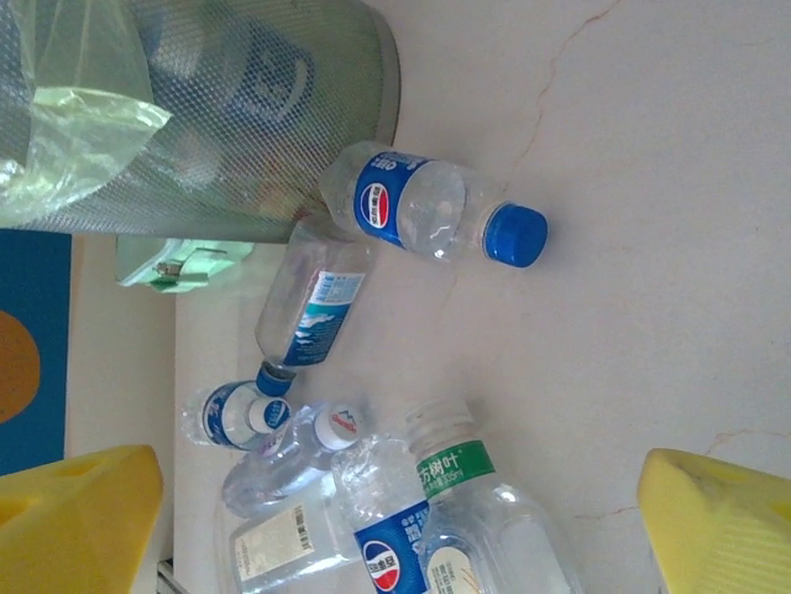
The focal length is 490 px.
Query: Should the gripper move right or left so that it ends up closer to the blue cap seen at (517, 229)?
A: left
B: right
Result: B
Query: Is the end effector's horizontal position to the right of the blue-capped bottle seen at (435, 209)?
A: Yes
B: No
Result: B
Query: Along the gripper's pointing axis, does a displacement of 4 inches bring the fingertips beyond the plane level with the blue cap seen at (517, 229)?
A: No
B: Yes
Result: A
